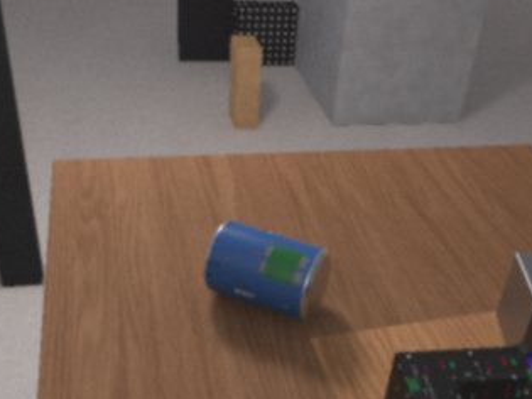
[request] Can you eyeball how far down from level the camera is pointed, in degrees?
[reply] 31°
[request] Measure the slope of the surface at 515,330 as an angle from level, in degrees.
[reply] 90°
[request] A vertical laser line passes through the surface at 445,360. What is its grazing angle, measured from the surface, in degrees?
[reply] 90°
